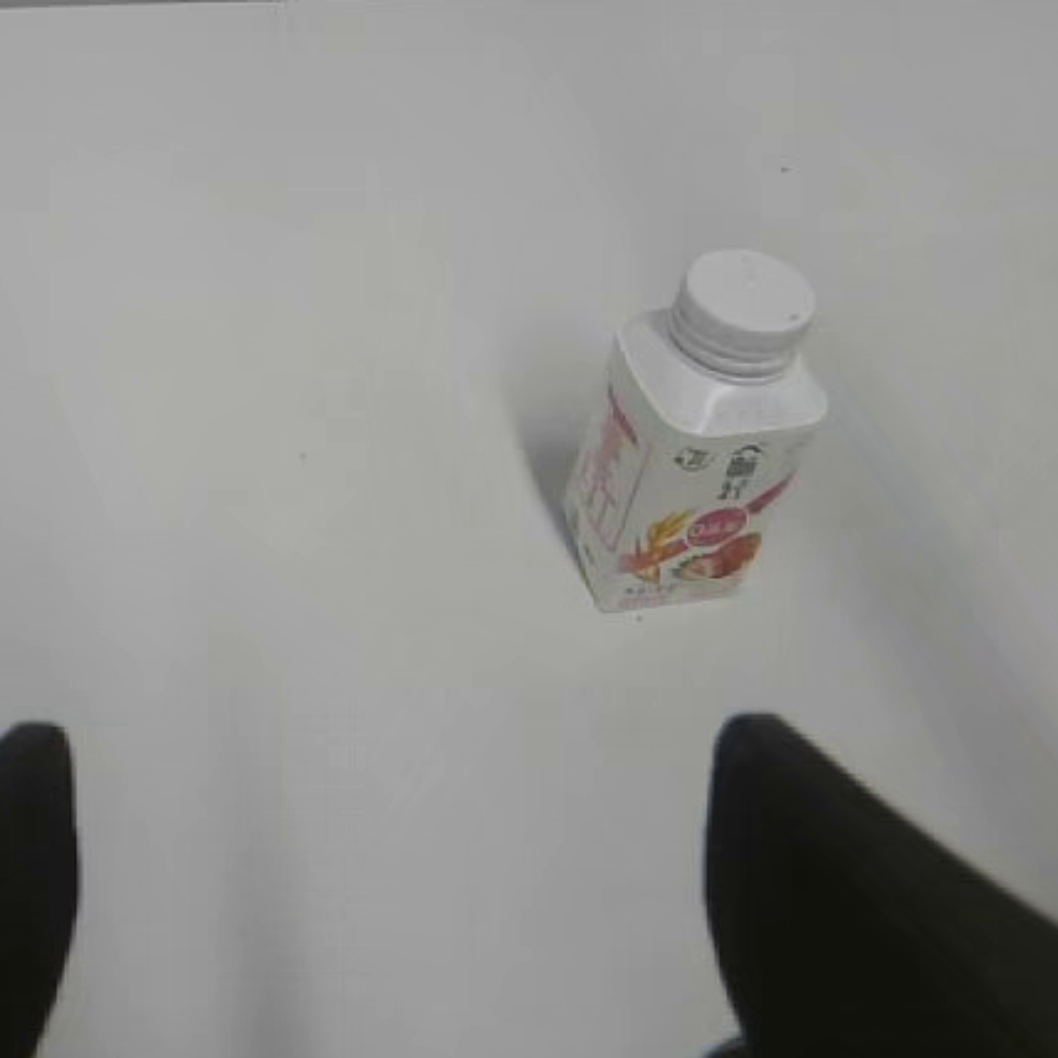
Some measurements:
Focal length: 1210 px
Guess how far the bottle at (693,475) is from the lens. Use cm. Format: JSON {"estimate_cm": 31.3}
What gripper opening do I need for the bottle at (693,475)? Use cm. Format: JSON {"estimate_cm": 5.2}
